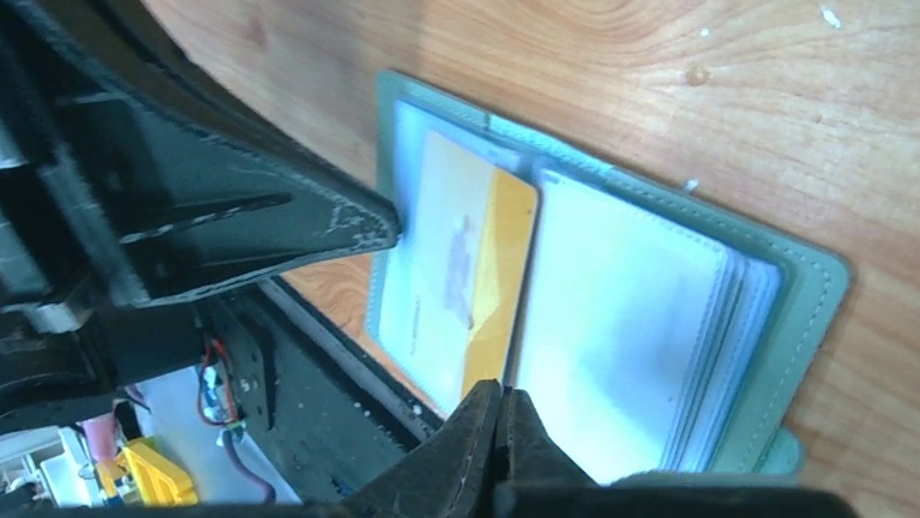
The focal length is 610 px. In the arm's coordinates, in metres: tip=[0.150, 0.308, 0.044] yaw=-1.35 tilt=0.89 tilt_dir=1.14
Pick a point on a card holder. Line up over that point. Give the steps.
Card holder: pixel (816, 275)
Spot straight below the gripper: (567, 364)
Offset right in the picture ~ 0.057 m
Offset up in the picture ~ 0.036 m
Picture right, in the arm's axes = (cos(yaw), sin(yaw)) = (cos(-1.35), sin(-1.35)) = (0.219, -0.976)
Picture up, in the arm's axes = (-sin(yaw), cos(yaw)) = (0.976, 0.219)
Move = offset right * picture right + offset up * picture up = 0.057 * (0.219, -0.976) + 0.036 * (0.976, 0.219) = (0.048, -0.048) m
Goal = tip + move = (0.150, 0.308) + (0.048, -0.048) = (0.198, 0.260) m
Length of the move = sqrt(0.048**2 + (-0.048)**2) = 0.068 m
Already lined up (within 0.02 m)? 0.068 >= 0.02, so no
